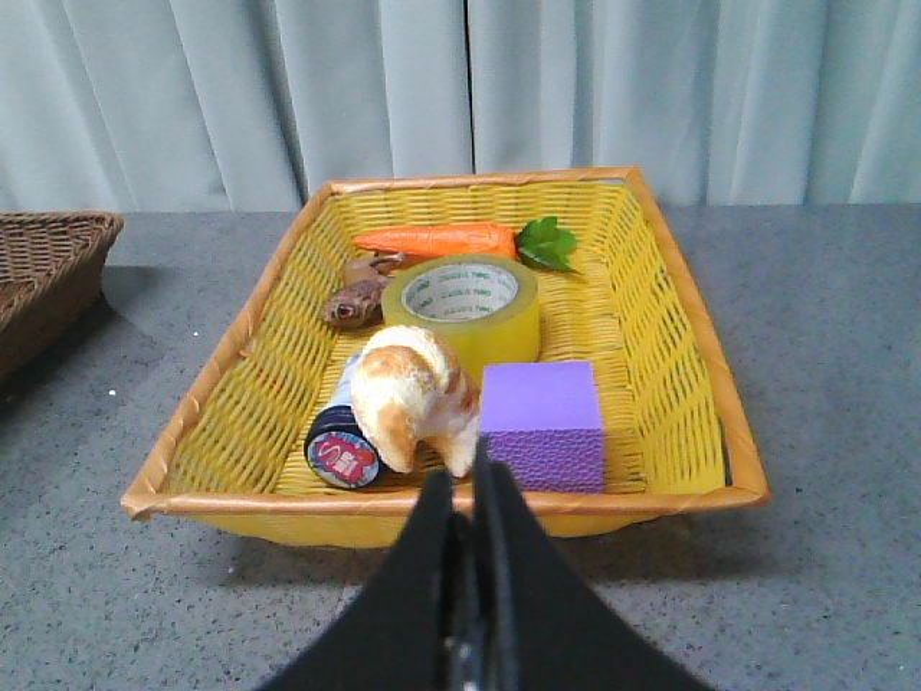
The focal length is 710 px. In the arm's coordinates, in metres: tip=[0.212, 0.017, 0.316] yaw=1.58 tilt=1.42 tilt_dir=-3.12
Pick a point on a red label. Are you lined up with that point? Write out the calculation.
Red label: at (347, 451)
Spot straight below the gripper: below the picture
Gap right in the picture ≈ -0.076 m
Gap up in the picture ≈ 0.217 m
Picture right, in the arm's axes = (cos(yaw), sin(yaw)) = (cos(1.58), sin(1.58)) = (-0.009, 1.000)
Picture up, in the arm's axes = (-sin(yaw), cos(yaw)) = (-1.000, -0.009)
Move = gap right × picture right + gap up × picture up = -0.076 × (-0.009, 1.000) + 0.217 × (-1.000, -0.009) = (-0.216, -0.078) m
Goal = tip + move = (0.212, 0.017) + (-0.216, -0.078) = (-0.004, -0.061) m
Distance to move = √((-0.216)² + (-0.078)²) = 0.230 m
Lined up (within 0.02 m)? 0.230 ≥ 0.02, so no
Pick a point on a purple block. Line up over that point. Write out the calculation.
Purple block: at (540, 421)
Spot straight below the gripper: below the picture
Gap right in the picture ≈ 0.027 m
Gap up in the picture ≈ 0.195 m
Picture right, in the arm's axes = (cos(yaw), sin(yaw)) = (cos(1.58), sin(1.58)) = (-0.009, 1.000)
Picture up, in the arm's axes = (-sin(yaw), cos(yaw)) = (-1.000, -0.009)
Move = gap right × picture right + gap up × picture up = 0.027 × (-0.009, 1.000) + 0.195 × (-1.000, -0.009) = (-0.195, 0.025) m
Goal = tip + move = (0.212, 0.017) + (-0.195, 0.025) = (0.017, 0.042) m
Distance to move = √((-0.195)² + 0.025²) = 0.197 m
Lined up to begin with (within 0.02 m)? 0.197 ≥ 0.02, so no
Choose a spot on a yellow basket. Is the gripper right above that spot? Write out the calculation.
Yellow basket: at (669, 390)
Spot straight below the gripper: below the picture
Gap right in the picture ≈ 0.107 m
Gap up in the picture ≈ 0.258 m
Picture right, in the arm's axes = (cos(yaw), sin(yaw)) = (cos(1.58), sin(1.58)) = (-0.009, 1.000)
Picture up, in the arm's axes = (-sin(yaw), cos(yaw)) = (-1.000, -0.009)
Move = gap right × picture right + gap up × picture up = 0.107 × (-0.009, 1.000) + 0.258 × (-1.000, -0.009) = (-0.259, 0.105) m
Goal = tip + move = (0.212, 0.017) + (-0.259, 0.105) = (-0.047, 0.122) m
Distance to move = √((-0.259)² + 0.105²) = 0.279 m
Lined up (within 0.02 m)? 0.279 ≥ 0.02, so no
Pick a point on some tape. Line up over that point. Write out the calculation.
Tape: at (461, 305)
Spot straight below the gripper: below the picture
Gap right in the picture ≈ -0.014 m
Gap up in the picture ≈ 0.382 m
Picture right, in the arm's axes = (cos(yaw), sin(yaw)) = (cos(1.58), sin(1.58)) = (-0.009, 1.000)
Picture up, in the arm's axes = (-sin(yaw), cos(yaw)) = (-1.000, -0.009)
Move = gap right × picture right + gap up × picture up = -0.014 × (-0.009, 1.000) + 0.382 × (-1.000, -0.009) = (-0.382, -0.017) m
Goal = tip + move = (0.212, 0.017) + (-0.382, -0.017) = (-0.170, 0.000) m
Distance to move = √((-0.382)² + (-0.017)²) = 0.382 m
Lined up to begin with (within 0.02 m)? 0.382 ≥ 0.02, so no
